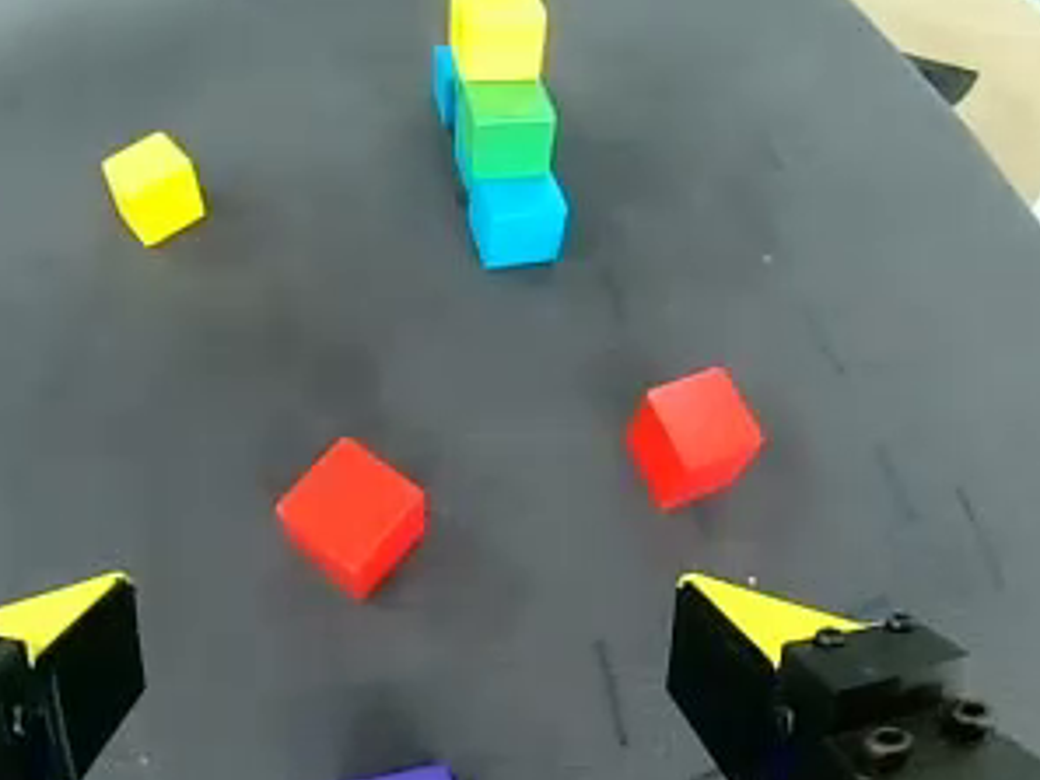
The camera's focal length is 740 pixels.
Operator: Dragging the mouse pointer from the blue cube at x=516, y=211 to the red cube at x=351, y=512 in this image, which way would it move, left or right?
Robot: left
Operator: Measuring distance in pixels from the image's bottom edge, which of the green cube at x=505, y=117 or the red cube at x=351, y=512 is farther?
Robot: the green cube
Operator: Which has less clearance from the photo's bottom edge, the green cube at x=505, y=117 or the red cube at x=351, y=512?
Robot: the red cube
